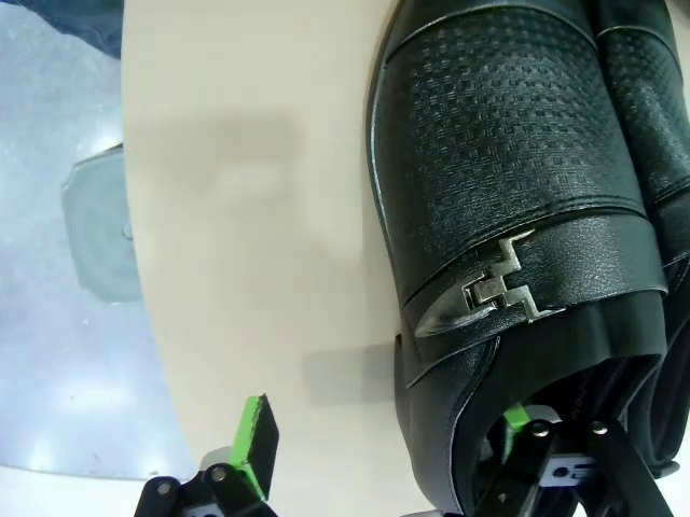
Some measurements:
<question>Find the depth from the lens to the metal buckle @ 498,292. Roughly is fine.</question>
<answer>0.10 m</answer>
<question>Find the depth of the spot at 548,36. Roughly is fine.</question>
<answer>0.10 m</answer>
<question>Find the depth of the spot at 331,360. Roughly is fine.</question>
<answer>0.18 m</answer>
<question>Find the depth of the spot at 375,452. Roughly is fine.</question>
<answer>0.21 m</answer>
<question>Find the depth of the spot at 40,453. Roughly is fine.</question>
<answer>1.11 m</answer>
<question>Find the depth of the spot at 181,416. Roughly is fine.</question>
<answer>0.17 m</answer>
